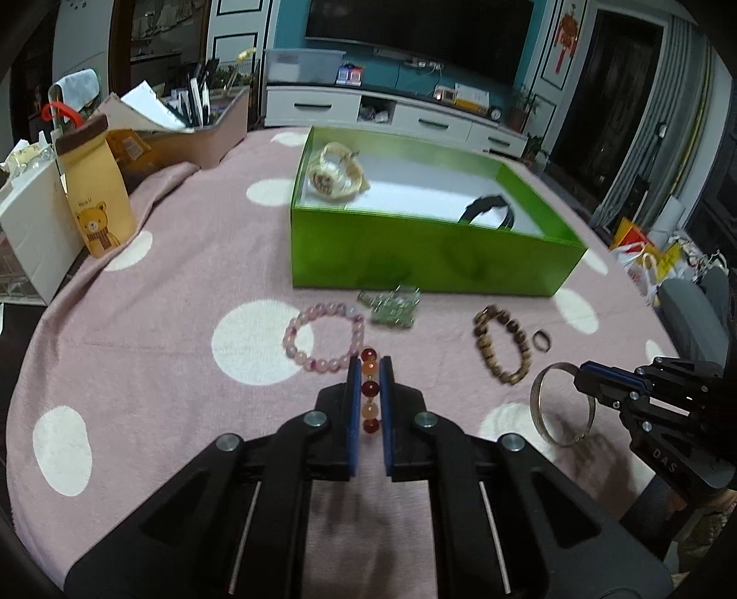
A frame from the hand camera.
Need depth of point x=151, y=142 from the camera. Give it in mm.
258 mm from the camera.
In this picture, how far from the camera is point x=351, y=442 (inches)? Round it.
Looks like 3 in.
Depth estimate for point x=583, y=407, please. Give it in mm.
180 mm, roughly.
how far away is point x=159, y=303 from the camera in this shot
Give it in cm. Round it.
That's 18 cm.
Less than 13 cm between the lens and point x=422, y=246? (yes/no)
no
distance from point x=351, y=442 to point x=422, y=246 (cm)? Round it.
Approximately 16 cm.
